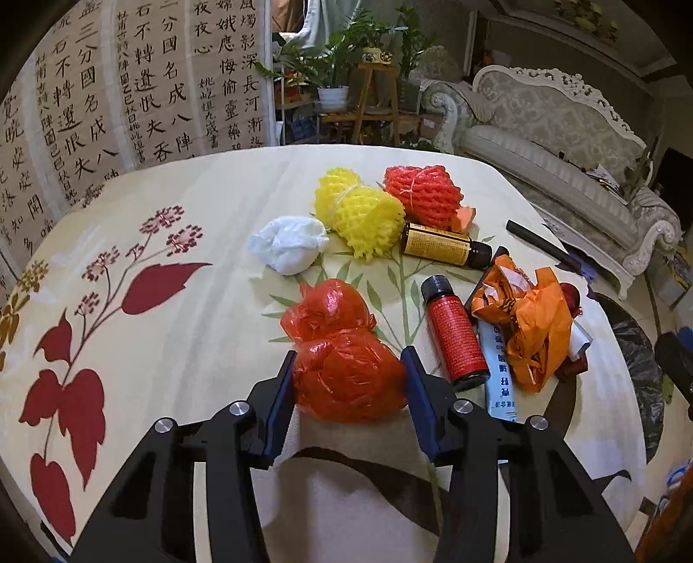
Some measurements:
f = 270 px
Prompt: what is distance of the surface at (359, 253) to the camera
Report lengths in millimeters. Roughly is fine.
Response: Roughly 185 millimetres.

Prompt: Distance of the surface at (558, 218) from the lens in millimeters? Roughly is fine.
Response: Roughly 1186 millimetres.

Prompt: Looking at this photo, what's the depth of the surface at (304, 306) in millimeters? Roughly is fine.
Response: Roughly 128 millimetres.

